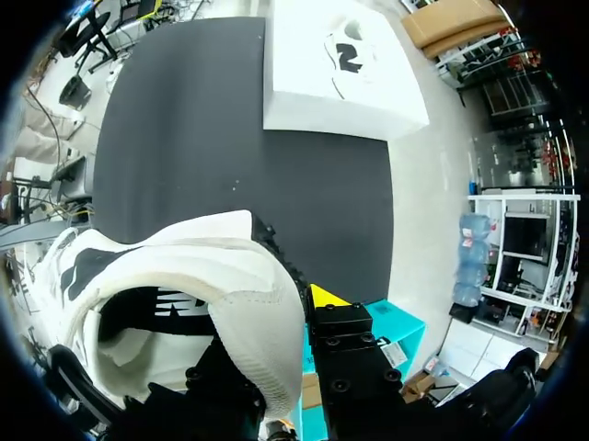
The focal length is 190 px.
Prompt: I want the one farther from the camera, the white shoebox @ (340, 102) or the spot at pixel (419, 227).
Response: the spot at pixel (419, 227)

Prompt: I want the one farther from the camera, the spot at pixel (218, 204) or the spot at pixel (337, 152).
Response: the spot at pixel (337, 152)

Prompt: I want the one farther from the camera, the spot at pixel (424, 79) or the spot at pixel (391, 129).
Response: the spot at pixel (424, 79)

